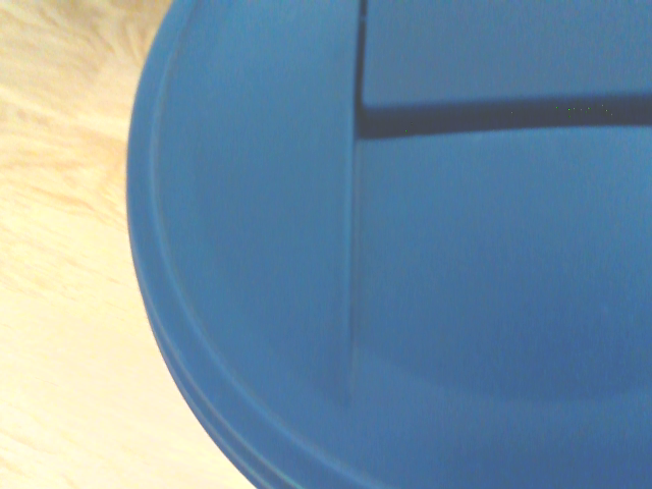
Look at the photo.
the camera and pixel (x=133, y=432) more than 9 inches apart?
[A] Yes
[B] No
[A] Yes
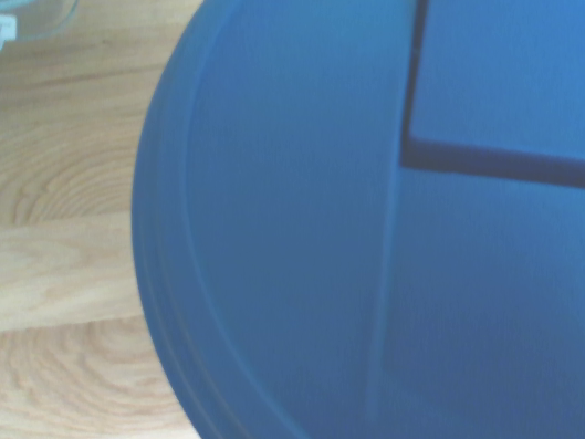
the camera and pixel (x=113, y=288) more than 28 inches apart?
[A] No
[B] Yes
[A] No
